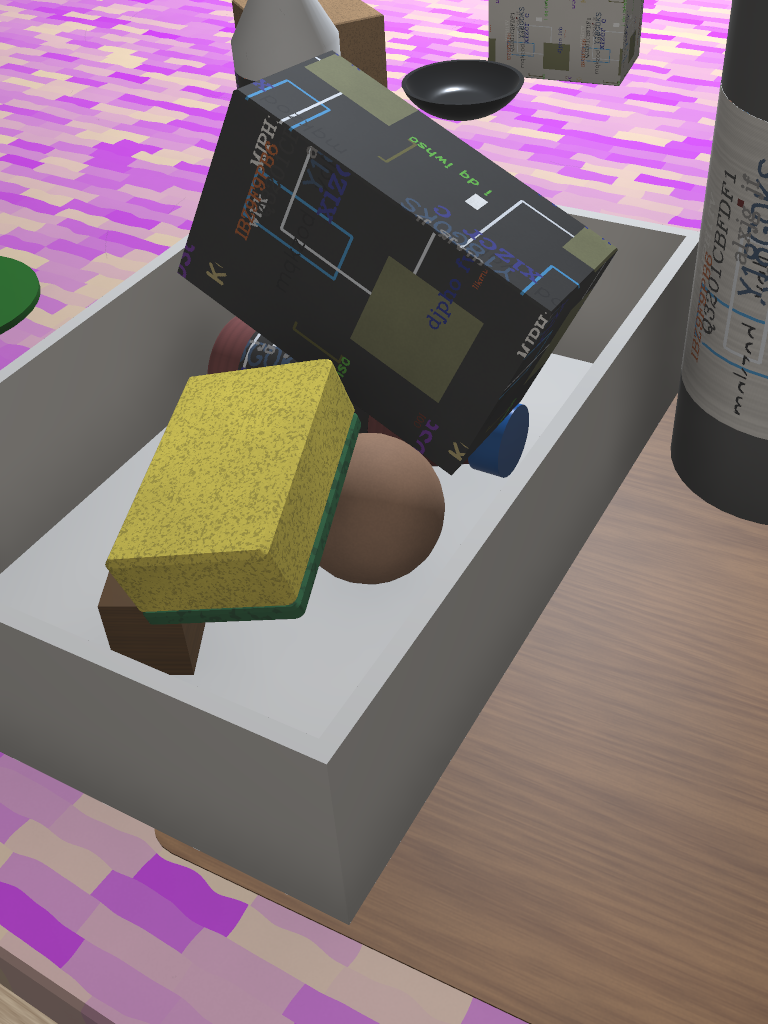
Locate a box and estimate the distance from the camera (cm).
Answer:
[387, 253], 37.4 cm

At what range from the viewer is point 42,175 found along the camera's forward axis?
0.73 m

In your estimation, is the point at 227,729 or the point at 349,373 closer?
the point at 227,729

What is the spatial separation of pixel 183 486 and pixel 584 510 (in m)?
0.15

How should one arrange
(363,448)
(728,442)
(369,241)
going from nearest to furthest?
(369,241)
(363,448)
(728,442)

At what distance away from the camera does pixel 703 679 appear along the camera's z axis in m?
0.39

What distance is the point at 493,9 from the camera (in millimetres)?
795

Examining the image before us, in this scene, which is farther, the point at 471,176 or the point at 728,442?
the point at 728,442

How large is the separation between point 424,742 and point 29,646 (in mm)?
117

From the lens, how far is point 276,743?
0.936ft

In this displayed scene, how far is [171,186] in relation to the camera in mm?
712

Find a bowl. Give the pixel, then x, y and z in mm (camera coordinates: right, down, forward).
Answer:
(462, 88), at (54, -294, 795)

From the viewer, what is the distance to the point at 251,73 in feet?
1.99

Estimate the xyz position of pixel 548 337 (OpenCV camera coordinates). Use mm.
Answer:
(56, -59, 389)

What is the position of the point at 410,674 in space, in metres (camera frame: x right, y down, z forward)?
(0.007, 0.044, 0.313)

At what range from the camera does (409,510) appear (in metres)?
0.40

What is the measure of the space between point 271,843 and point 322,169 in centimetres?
20.9

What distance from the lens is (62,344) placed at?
43.8cm

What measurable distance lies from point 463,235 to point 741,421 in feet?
0.44
